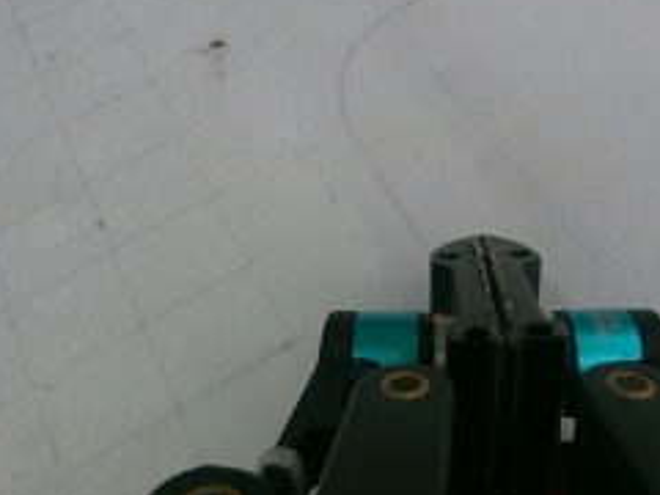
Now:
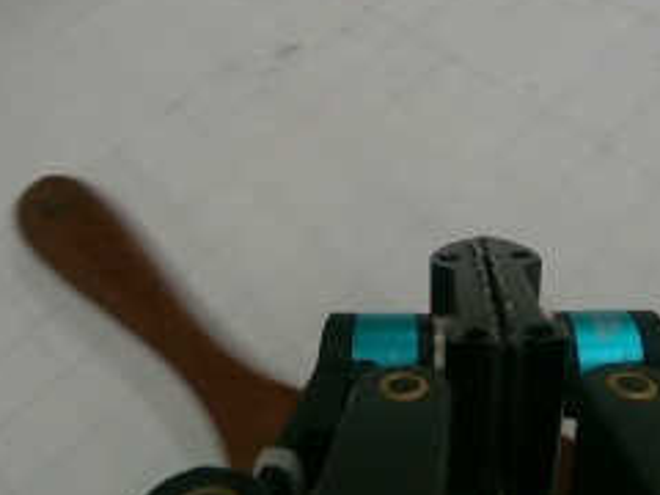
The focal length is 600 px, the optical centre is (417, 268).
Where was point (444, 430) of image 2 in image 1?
on the gripper
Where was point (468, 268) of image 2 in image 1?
on the gripper
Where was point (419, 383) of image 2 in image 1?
on the gripper
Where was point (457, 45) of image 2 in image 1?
out of view
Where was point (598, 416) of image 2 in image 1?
on the gripper
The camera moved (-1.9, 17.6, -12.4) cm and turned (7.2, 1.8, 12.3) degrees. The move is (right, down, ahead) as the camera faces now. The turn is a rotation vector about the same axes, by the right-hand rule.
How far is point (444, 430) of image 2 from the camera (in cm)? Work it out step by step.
Same point in image 1: it moves with the camera, so can't triangulate
Estimated depth ≈ 6.1 cm
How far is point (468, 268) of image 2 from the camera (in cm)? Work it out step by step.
Same point in image 1: it moves with the camera, so can't triangulate
Estimated depth ≈ 9.1 cm
